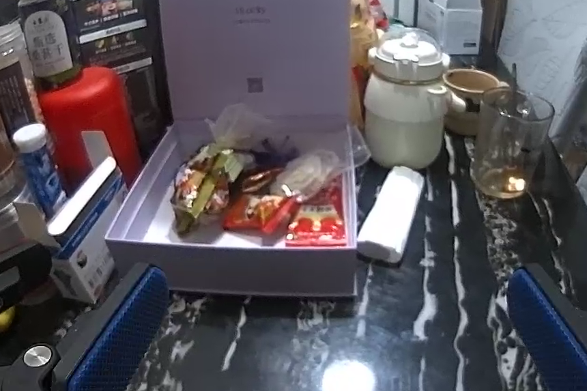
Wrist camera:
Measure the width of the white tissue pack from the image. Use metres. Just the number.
0.043
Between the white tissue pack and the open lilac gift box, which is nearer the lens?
open lilac gift box
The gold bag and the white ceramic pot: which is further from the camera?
white ceramic pot
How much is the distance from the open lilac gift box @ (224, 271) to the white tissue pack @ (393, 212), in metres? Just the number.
0.177
